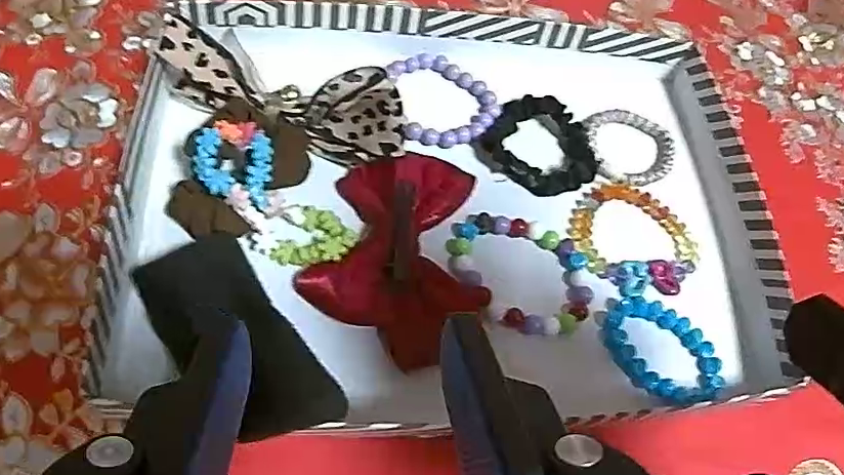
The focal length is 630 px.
Along the viewing direction, how far away is the red satin bow at (384, 288)?
a. 128 mm b. 277 mm c. 601 mm d. 1303 mm
Answer: b.
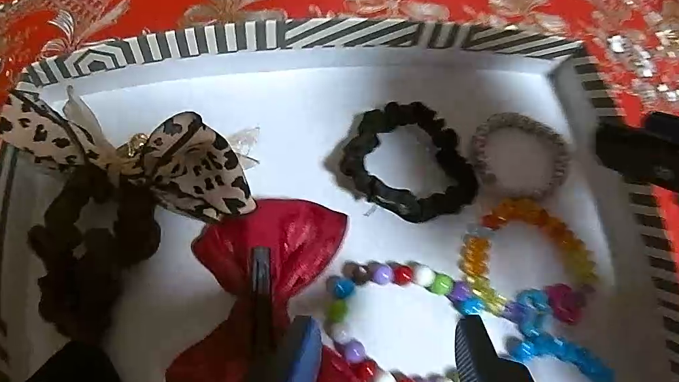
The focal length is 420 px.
Along the viewing direction, how far away is the black scrunchie at (375, 123)?
a. 97 mm b. 202 mm
Answer: b.
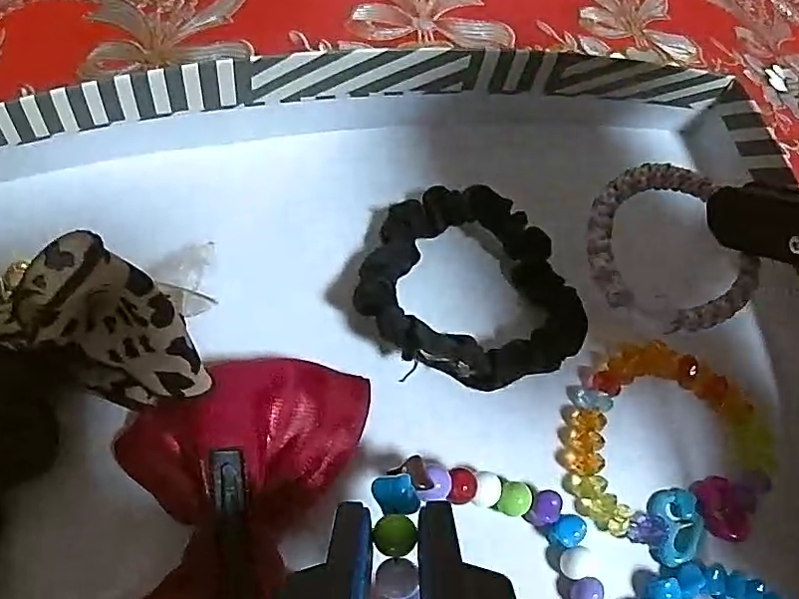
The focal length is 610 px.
Along the viewing direction, how far away is the black scrunchie at (459, 357)?
a. 164 mm b. 111 mm
Answer: a.
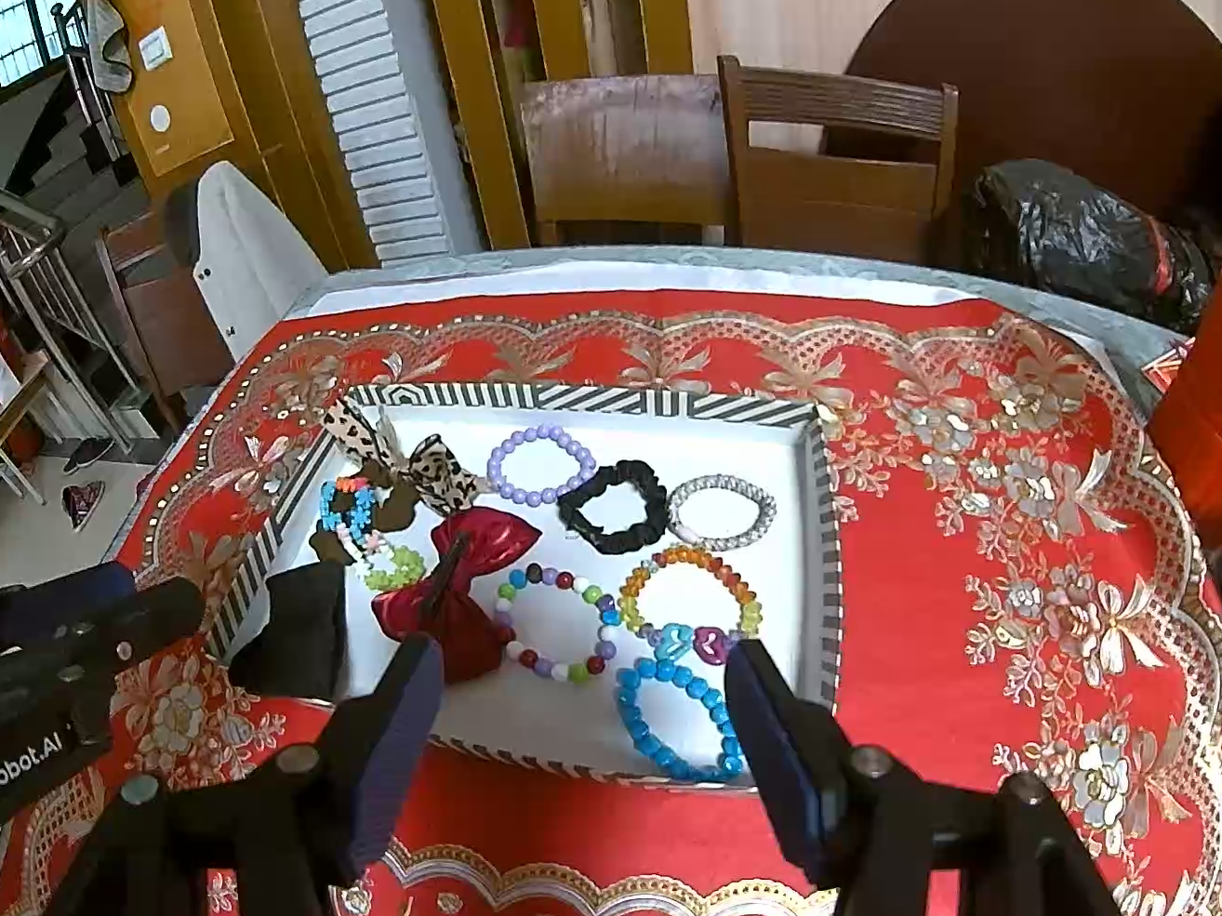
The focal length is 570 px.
Along the viewing direction, how far away is the leopard bow at (430, 474)?
a. 336 mm b. 208 mm
Answer: a.
